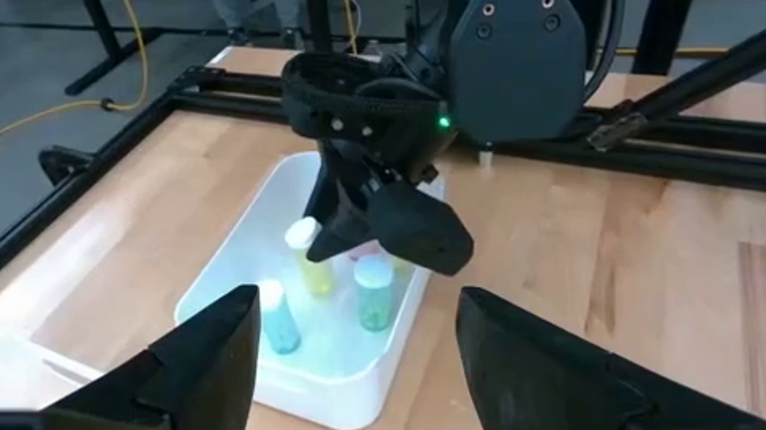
the white cap at [375, 271] along-axis offset from fingertips: 237 mm
side shift to align with the pale yellow bottle at [299, 231]: 19 mm to the left
the pale yellow bottle at [299, 231] z distance from camera: 395 mm
left or right from the jaws to the white cap at [375, 271]: right
